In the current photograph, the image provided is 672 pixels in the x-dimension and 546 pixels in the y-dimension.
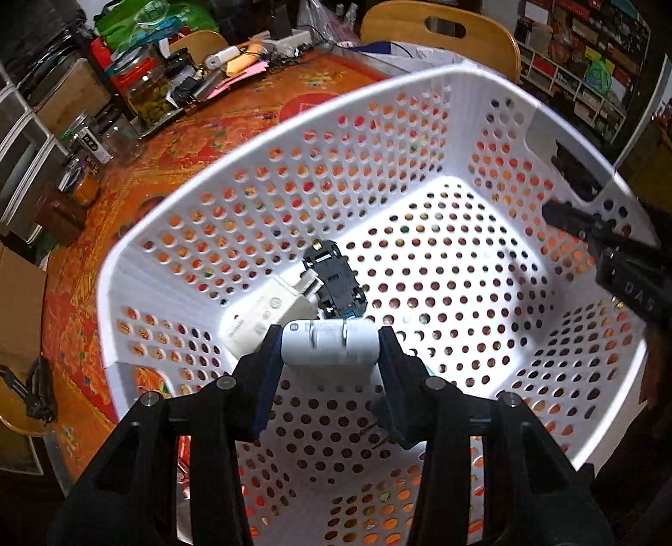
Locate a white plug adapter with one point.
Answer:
[264, 311]

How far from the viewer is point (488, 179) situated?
8.11 inches

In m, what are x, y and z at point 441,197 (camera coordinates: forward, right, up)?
(0.231, 0.101, 0.071)

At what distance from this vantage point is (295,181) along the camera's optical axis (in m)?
0.16

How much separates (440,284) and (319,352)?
0.429 feet

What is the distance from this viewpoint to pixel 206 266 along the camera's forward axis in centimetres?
17.0

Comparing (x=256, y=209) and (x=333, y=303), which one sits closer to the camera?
(x=256, y=209)

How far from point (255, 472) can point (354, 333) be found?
11.8 centimetres

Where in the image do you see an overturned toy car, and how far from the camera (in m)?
[336,279], 0.193 m

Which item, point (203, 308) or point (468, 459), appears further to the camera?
point (203, 308)

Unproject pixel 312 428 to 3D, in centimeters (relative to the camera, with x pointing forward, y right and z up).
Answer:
(17.4, -1.7, -11.7)

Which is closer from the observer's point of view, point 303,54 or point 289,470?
point 289,470

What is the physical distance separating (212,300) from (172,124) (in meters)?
0.44

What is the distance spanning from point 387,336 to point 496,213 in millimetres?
191

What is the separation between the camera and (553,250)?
17.4cm

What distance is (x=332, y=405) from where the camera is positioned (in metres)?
0.18

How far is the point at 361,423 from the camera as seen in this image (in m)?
0.17

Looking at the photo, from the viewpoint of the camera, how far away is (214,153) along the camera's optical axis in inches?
12.78

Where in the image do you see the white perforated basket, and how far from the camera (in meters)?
(292, 159), 0.148 meters

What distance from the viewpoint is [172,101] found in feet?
1.22
